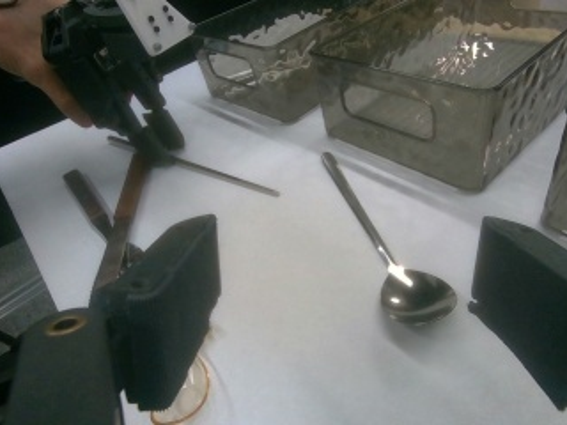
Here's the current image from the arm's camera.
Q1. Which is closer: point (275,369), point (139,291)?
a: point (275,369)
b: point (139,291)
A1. b

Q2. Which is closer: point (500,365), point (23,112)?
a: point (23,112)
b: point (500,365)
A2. b

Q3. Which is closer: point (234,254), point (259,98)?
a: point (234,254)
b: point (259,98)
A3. a

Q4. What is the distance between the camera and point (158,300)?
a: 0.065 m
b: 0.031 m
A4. a

